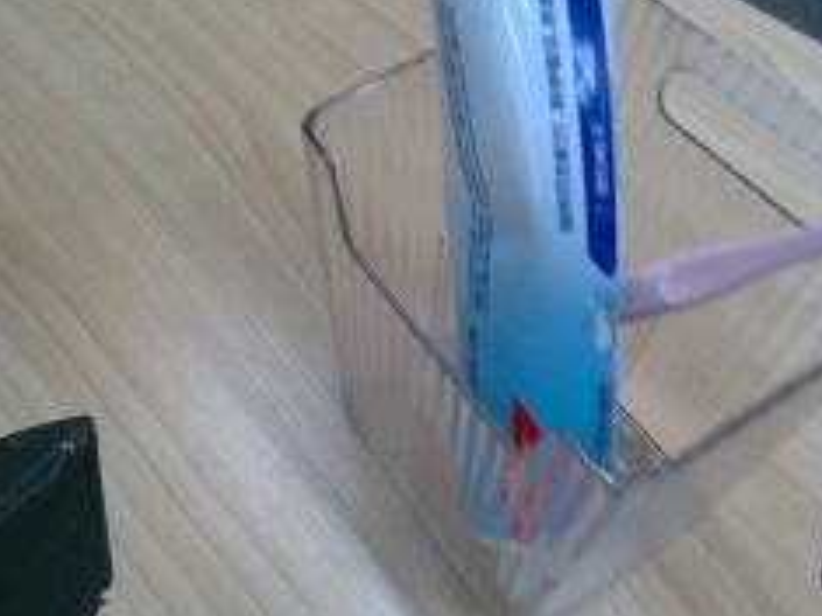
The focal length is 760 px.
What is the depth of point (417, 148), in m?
0.195
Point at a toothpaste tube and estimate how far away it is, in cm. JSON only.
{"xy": [526, 29], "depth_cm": 15.3}
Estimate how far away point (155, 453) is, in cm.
24.1
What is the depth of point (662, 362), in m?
0.238
